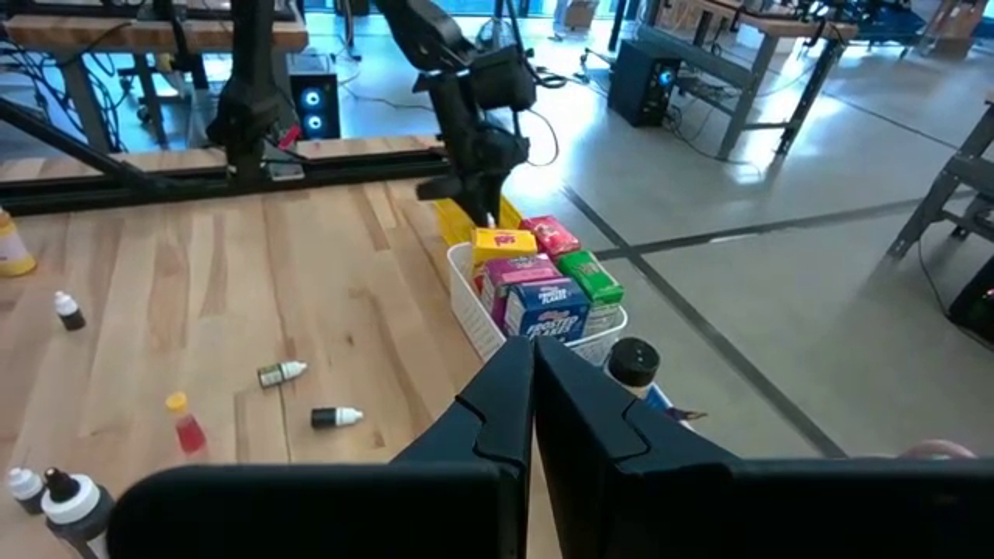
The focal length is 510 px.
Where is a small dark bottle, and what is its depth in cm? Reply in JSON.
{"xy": [67, 309], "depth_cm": 54.0}
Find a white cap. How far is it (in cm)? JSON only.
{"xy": [25, 486], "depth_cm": 38.9}
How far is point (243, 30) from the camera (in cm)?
66.8
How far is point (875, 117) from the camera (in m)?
4.204
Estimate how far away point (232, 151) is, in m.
0.768
